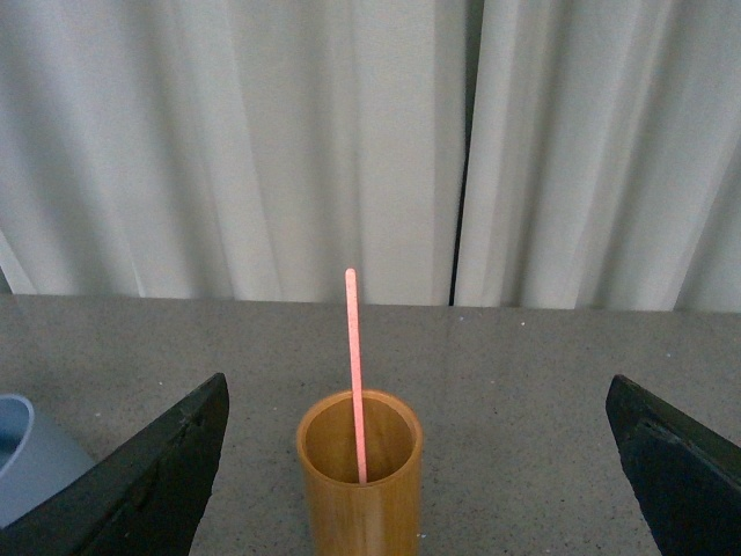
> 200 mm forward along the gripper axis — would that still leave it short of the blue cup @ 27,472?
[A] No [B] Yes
A
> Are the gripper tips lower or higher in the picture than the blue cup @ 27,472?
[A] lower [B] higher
B
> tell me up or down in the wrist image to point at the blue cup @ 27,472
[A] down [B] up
A
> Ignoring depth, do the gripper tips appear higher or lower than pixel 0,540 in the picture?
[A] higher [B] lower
A
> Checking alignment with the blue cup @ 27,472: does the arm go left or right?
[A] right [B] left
B
